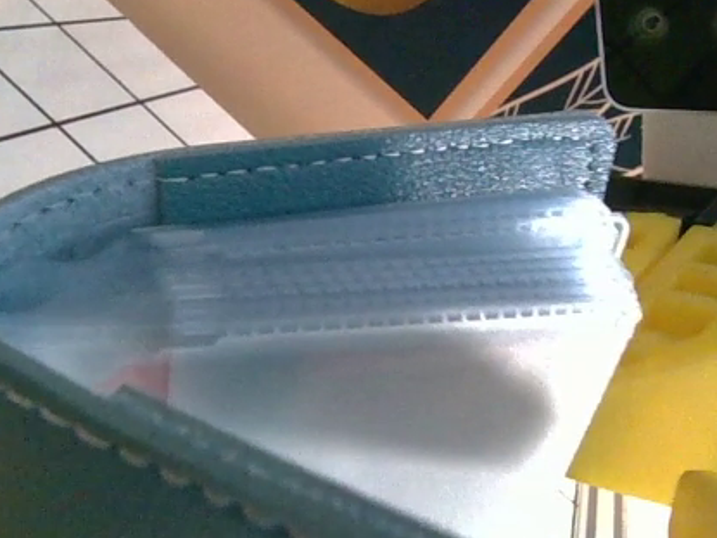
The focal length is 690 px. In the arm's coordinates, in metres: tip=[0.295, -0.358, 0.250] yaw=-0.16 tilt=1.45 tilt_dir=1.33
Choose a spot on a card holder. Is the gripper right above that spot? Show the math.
Card holder: pixel (149, 537)
Spot straight below the gripper: (357, 503)
Gap right in the image ≈ -0.032 m
Gap up in the image ≈ -0.024 m
Image right, in the arm's axes = (cos(yaw), sin(yaw)) = (cos(-0.16), sin(-0.16)) = (0.987, -0.159)
Image up, in the arm's axes = (-sin(yaw), cos(yaw)) = (0.159, 0.987)
Move = gap right × image right + gap up × image up = -0.032 × (0.987, -0.159) + (-0.024) × (0.159, 0.987) = (-0.035, -0.019) m
New position = tip + move = (0.295, -0.358) + (-0.035, -0.019) = (0.260, -0.377) m
Length of the move = √((-0.035)² + (-0.019)²) = 0.040 m
Lined up (within 0.02 m)? 0.040 ≥ 0.02, so no
